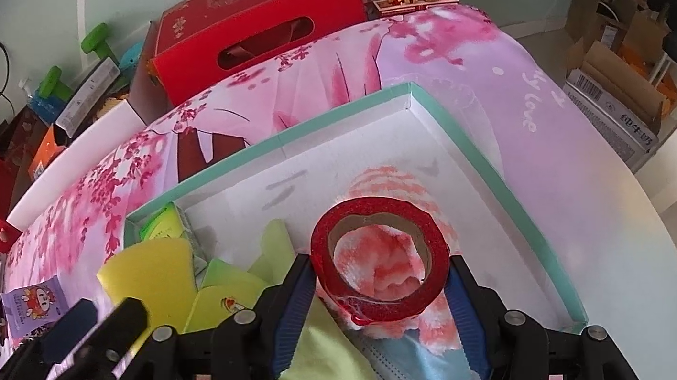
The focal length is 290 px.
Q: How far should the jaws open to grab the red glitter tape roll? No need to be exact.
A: To grasp the red glitter tape roll, the gripper must open about 2 inches.
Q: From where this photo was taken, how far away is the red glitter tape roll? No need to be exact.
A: Seen from the camera, the red glitter tape roll lies at a depth of 5 inches.
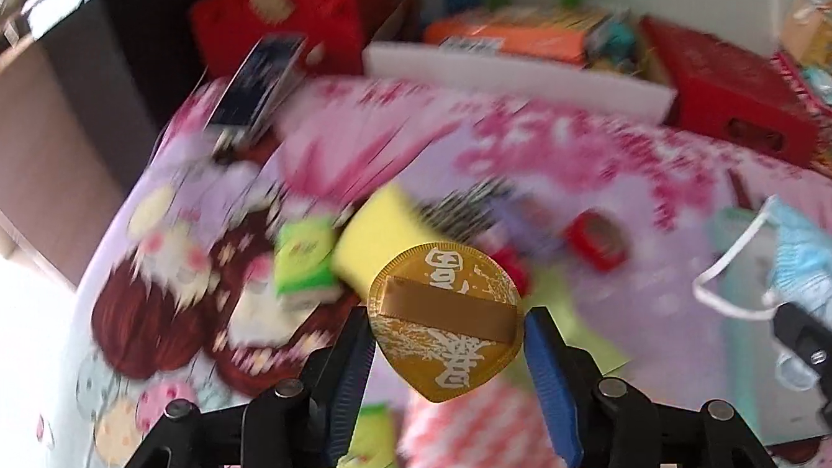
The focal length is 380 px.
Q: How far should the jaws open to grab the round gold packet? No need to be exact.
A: To grasp the round gold packet, the gripper must open about 2 inches.
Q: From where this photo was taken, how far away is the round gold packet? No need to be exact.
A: Seen from the camera, the round gold packet lies at a depth of 5 inches.
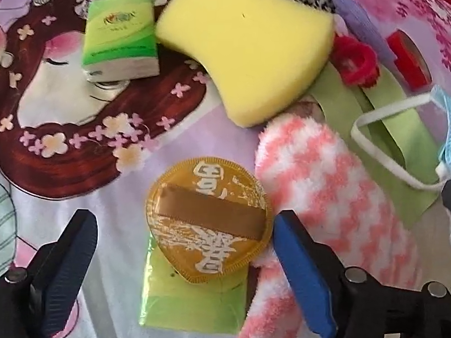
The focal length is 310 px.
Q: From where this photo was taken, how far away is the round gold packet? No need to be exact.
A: Seen from the camera, the round gold packet lies at a depth of 5 inches.
